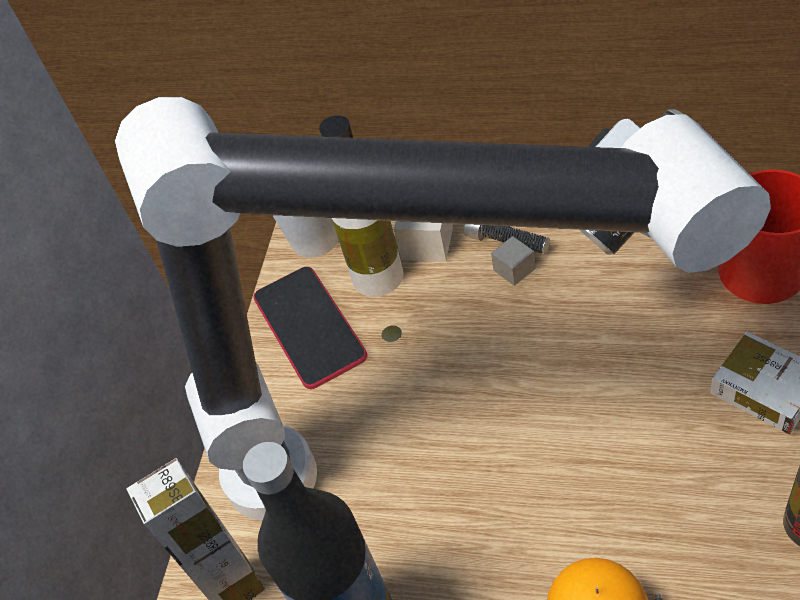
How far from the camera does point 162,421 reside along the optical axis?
141.7 centimetres

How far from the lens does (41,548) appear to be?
3.709ft

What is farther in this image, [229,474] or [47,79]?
[47,79]

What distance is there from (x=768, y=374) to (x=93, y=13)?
2887mm

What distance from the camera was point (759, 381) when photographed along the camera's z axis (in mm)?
926

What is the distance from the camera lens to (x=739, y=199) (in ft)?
1.946

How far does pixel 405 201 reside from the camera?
631mm

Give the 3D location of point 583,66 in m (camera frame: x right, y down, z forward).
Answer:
(0.505, -0.642, 2.683)

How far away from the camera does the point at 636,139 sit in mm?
628

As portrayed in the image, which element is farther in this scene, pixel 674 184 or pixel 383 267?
pixel 383 267

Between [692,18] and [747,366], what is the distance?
80.48 inches

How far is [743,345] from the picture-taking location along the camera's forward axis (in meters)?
0.953

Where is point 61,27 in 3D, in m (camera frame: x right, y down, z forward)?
(-1.121, -0.903, 3.232)

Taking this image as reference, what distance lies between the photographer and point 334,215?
65.0 centimetres

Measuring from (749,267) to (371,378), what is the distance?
40.2 cm

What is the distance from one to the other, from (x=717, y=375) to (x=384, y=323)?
35.5 centimetres

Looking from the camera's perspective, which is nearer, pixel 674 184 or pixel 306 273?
pixel 674 184
